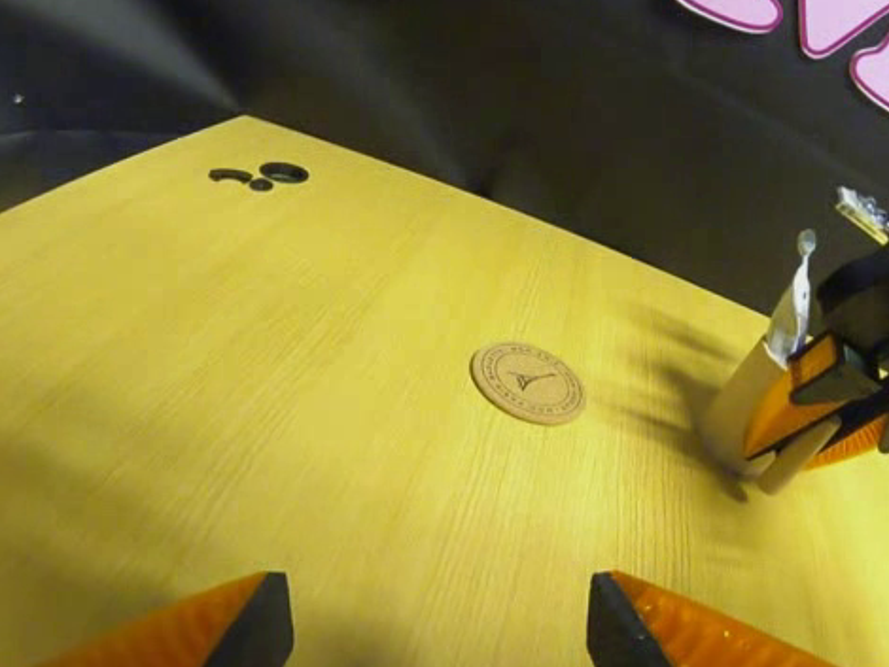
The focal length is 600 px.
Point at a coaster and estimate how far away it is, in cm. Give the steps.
Position in the image: (528, 382)
Edges: (473, 355), (581, 409)
Apparent size = √((581 - 473)² + (409 - 355)²) = 121 px
True size ≈ 8.9 cm
Depth = focal length · true size / apparent size = 600 · 8.9 / 121 = 44.1 cm
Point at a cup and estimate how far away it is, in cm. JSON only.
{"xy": [731, 409], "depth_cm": 41.6}
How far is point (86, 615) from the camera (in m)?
0.186
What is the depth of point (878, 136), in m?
0.511
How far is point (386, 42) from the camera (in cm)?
59.7
